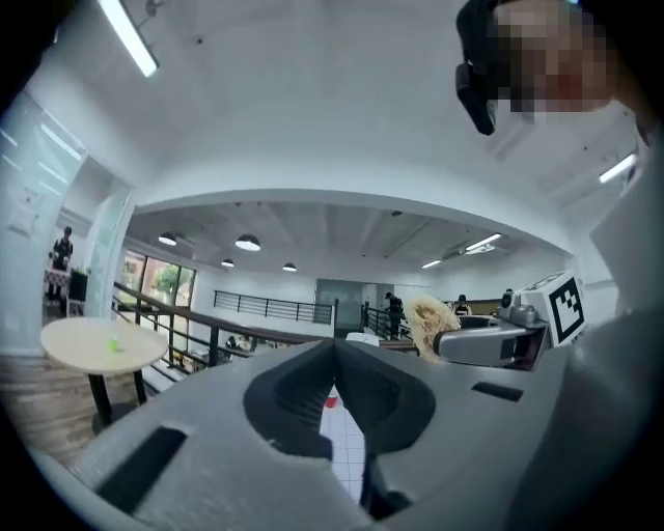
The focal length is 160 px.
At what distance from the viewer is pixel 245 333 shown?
1.052 metres

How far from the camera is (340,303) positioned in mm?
6842

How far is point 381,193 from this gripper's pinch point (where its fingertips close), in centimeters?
135.2

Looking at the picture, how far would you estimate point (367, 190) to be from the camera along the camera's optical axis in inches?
48.51

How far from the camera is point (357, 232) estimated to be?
5.244 metres

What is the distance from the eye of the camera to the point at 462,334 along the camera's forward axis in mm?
100

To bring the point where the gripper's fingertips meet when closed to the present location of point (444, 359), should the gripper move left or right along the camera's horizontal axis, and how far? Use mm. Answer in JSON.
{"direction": "right", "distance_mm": 89}

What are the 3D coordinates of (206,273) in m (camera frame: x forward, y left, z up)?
(6.320, 5.955, -0.488)

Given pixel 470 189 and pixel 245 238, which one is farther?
pixel 245 238

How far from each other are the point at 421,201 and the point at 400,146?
0.675 metres

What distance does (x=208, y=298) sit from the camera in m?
6.379

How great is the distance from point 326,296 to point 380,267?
2.819 meters

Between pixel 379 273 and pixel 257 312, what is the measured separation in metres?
5.882

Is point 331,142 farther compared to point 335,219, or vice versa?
point 335,219

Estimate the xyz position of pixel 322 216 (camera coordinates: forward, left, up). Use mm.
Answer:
(4430, 280, 1364)

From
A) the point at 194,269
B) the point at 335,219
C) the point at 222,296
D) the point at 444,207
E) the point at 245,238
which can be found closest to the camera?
the point at 444,207

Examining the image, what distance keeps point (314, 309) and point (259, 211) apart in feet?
14.986

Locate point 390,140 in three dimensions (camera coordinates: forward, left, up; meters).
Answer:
(1.335, -0.615, 1.285)

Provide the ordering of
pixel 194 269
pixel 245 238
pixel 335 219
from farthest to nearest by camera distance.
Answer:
1. pixel 194 269
2. pixel 335 219
3. pixel 245 238

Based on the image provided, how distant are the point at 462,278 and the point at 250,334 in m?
7.883

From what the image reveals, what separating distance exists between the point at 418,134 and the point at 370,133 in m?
0.580

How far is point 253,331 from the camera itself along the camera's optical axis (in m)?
1.058

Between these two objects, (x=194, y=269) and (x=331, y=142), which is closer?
(x=331, y=142)

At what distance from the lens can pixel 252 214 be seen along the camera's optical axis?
4.426 meters

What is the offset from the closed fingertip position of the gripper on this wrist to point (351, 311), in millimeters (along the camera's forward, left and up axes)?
(6660, -856, -2117)

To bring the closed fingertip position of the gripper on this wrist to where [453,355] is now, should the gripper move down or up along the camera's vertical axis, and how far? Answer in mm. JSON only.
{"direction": "down", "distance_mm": 23}

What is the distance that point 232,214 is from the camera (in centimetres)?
437.5
